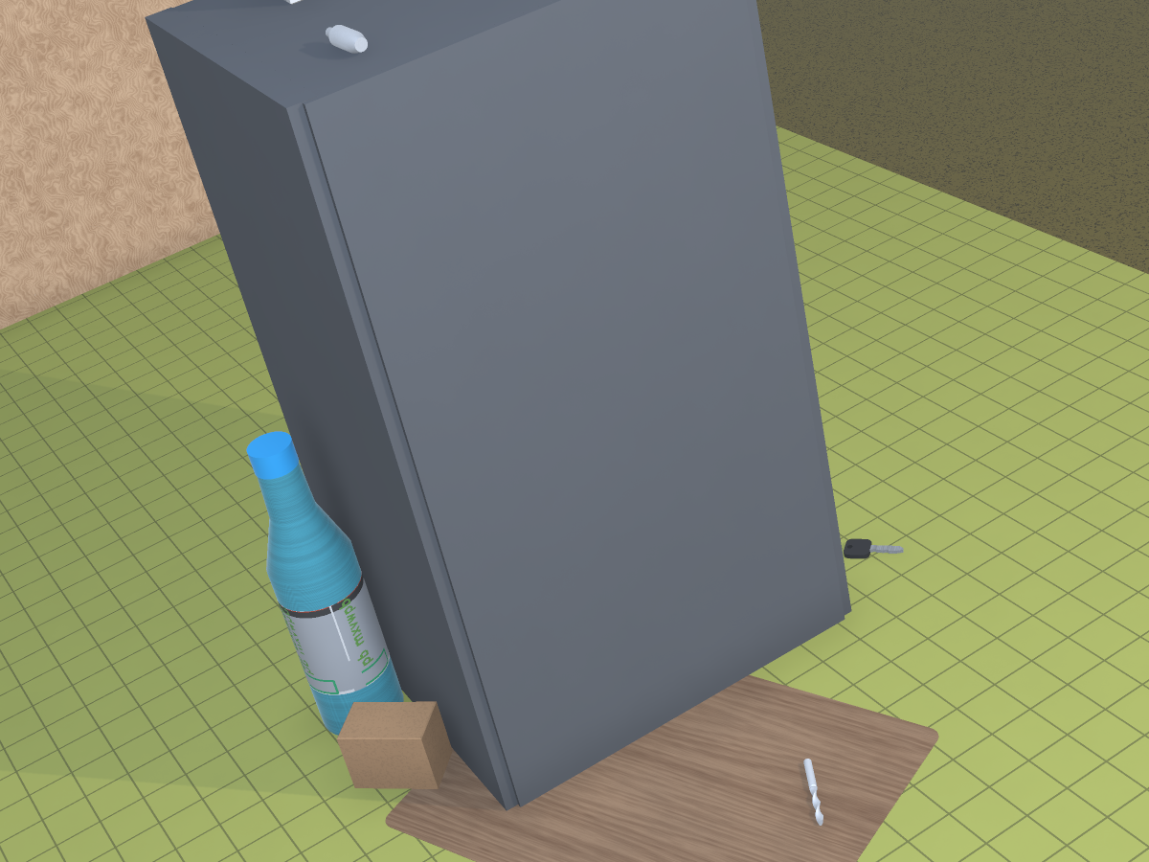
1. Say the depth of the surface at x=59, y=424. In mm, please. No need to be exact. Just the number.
1738
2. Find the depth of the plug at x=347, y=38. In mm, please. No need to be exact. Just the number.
948
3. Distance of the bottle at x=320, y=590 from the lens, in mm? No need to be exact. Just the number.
1197
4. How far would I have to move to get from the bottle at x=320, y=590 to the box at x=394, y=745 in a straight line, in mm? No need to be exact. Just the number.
114
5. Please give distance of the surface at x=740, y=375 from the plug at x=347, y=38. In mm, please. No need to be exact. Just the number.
334
